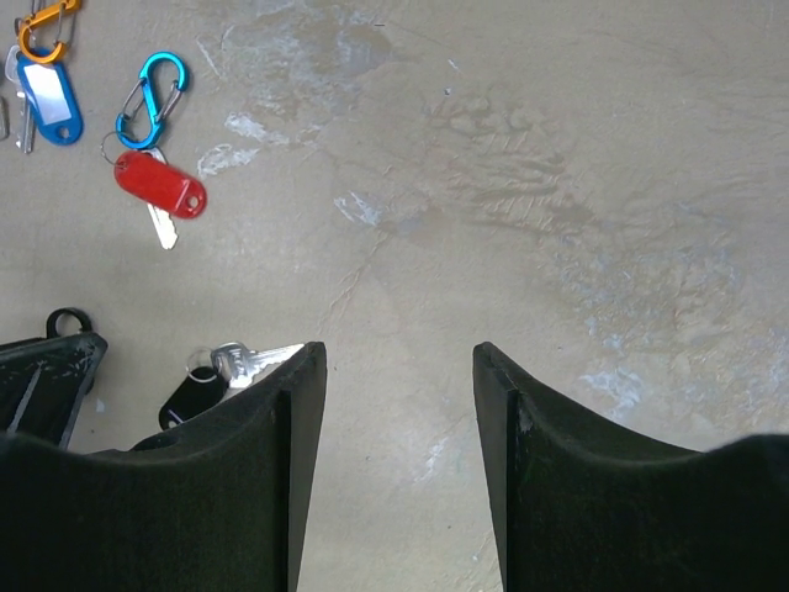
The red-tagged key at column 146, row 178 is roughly 2.2 centimetres across.
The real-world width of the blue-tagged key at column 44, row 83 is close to 2.3 centimetres.
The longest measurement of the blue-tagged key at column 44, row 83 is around 4.1 centimetres.
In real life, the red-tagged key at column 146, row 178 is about 5.1 centimetres long.
